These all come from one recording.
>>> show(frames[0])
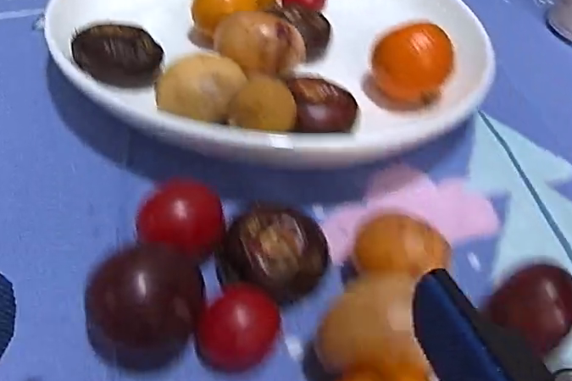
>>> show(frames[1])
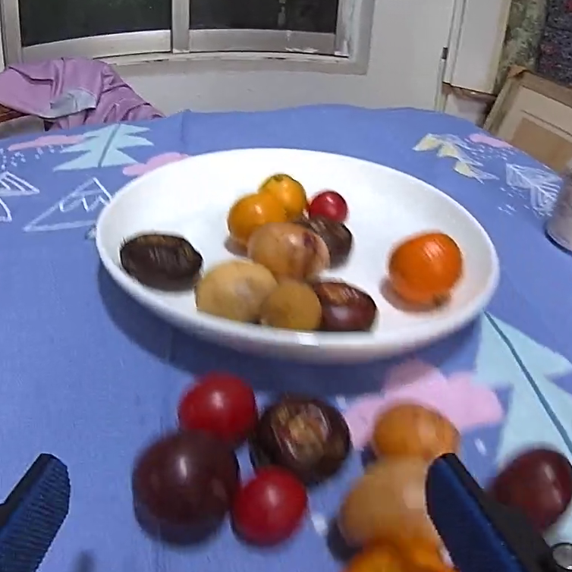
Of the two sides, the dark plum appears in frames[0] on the left.
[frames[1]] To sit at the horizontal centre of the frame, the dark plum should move right.
